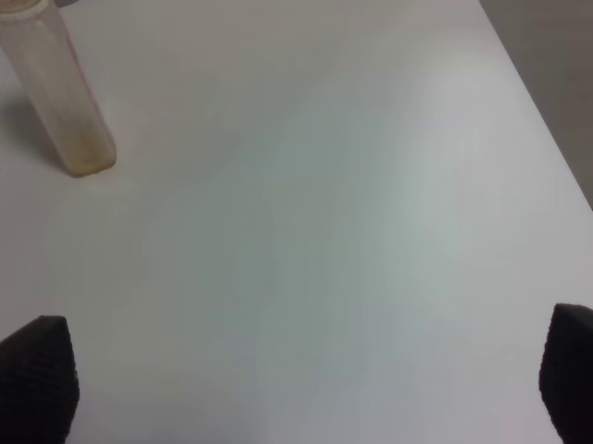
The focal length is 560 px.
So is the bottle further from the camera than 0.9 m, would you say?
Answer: No.
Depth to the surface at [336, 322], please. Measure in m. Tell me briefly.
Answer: Close to 0.375 m.
